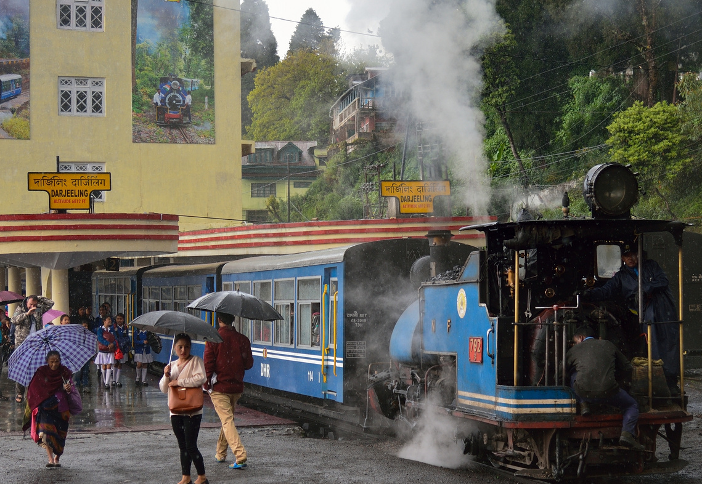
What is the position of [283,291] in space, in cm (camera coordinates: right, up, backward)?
(-107, -79, -1510)

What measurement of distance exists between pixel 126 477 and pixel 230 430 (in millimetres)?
1142

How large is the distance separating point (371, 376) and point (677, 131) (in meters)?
23.9

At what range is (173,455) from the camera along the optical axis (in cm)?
1101

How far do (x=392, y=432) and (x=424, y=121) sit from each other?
1136 centimetres

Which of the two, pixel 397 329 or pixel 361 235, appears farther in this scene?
pixel 361 235

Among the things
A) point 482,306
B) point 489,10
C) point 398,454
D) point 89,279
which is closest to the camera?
point 482,306

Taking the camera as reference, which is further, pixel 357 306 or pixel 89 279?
pixel 89 279

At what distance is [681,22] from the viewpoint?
35223 millimetres

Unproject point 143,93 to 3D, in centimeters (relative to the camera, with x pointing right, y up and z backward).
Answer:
(-752, 539, -3391)

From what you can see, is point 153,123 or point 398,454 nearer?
point 398,454

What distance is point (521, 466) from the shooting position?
30.1ft

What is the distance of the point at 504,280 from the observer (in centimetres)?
900

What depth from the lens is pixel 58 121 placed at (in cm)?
3302

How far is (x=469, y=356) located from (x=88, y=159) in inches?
1042

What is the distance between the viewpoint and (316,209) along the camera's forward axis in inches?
2403

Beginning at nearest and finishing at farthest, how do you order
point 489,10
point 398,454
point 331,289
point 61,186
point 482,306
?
point 482,306 → point 398,454 → point 331,289 → point 489,10 → point 61,186

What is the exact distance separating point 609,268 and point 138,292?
585 inches

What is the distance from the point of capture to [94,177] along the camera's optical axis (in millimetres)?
24798

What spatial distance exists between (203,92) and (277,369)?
69.0 ft

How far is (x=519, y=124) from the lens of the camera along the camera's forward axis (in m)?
41.8

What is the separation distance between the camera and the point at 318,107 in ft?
252

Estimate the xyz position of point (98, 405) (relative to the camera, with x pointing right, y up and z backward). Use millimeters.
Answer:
(-4408, -2859, -16552)
